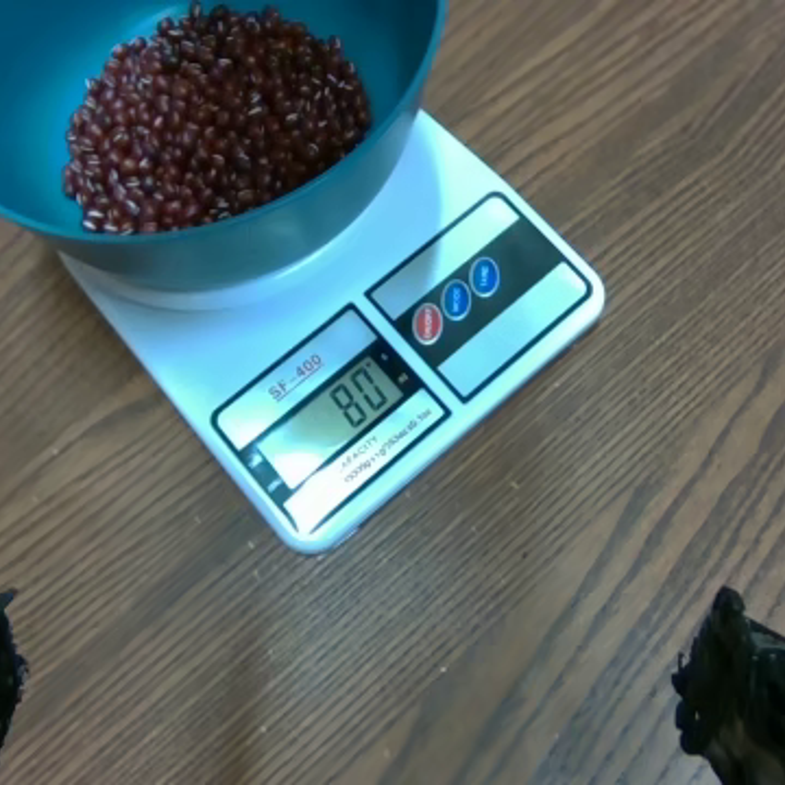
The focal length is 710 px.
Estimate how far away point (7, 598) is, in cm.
25.7
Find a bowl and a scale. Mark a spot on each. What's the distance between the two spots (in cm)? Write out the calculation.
Bowl: at (1, 57), depth ≈ 24.9 cm
Scale: at (330, 367), depth ≈ 25.7 cm
Difference across the image ≈ 16.0 cm
Depth difference = 25.7 - 24.9 = 0.8 cm
Distance = √(difference across the image² + depth difference²) = √(16.0² + 0.8²) = 16.0 cm
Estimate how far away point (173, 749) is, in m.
0.24
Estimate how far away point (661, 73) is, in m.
0.31
